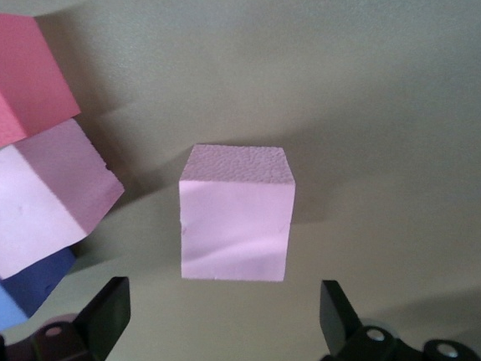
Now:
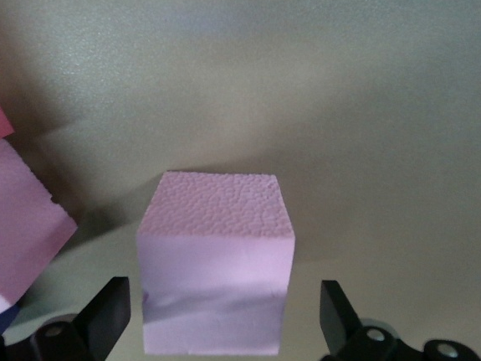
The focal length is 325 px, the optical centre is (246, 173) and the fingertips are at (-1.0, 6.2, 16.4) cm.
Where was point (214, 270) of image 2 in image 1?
[235, 209]
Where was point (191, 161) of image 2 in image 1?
[216, 136]
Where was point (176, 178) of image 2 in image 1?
[204, 148]
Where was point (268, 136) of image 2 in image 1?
[277, 117]
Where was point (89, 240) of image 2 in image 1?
[133, 201]
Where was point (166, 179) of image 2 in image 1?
[197, 149]
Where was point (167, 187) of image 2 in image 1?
[198, 153]
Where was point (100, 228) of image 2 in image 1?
[142, 191]
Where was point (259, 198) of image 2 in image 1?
[269, 161]
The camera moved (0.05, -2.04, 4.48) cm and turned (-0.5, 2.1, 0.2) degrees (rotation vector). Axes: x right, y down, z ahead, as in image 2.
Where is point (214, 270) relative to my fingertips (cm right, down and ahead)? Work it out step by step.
Match in image 1: (235, 209)
Lens distortion: small
Corrected for the turn = (235, 209) rotated by (0.5, -2.1, -0.2) degrees = (223, 206)
Shift in y = 206 − 270 = -64 px
Pixels from centre = 206 − 173 = 33 px
Depth = (focal length × move down − pixels from centre × move ahead) / shift = (325 × (-2.04) − 33 × 4.48) / (-64) = (-663 − 147.84) / (-64) = -810.84 / (-64) = 12.7 cm
Right of the camera = (x − centre x) × depth / focal length = (214 − 246) × 12.7 / 325 = -1.3 cm
Down from the camera = (y − centre y) × depth / focal length = (270 − 173) × 12.7 / 325 = 3.8 cm
Offset = (right, down, depth) − fingertips = (-1.3, 3.8, 12.7) − (-1.0, 6.2, 16.4) = (-0.3, -2.4, -3.7) cm
Between the fingers? no
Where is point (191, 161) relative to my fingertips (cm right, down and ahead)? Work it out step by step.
Match in image 1: (216, 136)
Lens distortion: small
Corrected for the turn = (216, 136) rotated by (0.5, -2.1, -0.2) degrees = (204, 133)
Shift in y = 133 − 161 = -28 px
Pixels from centre = 133 − 173 = -40 px
Depth = (focal length × move down − pixels from centre × move ahead) / shift = (325 × (-2.04) − (-40) × 4.48) / (-28) = (-663 − (-179.2)) / (-28) = -483.8 / (-28) = 17.3 cm
Right of the camera = (x − centre x) × depth / focal length = (191 − 246) × 17.3 / 325 = -2.9 cm
Down from the camera = (y − centre y) × depth / focal length = (161 − 173) × 17.3 / 325 = -0.6 cm
Offset = (right, down, depth) − fingertips = (-2.9, -0.6, 17.3) − (-1.0, 6.2, 16.4) = (-1.9, -6.8, 0.9) cm
Between the fingers? no
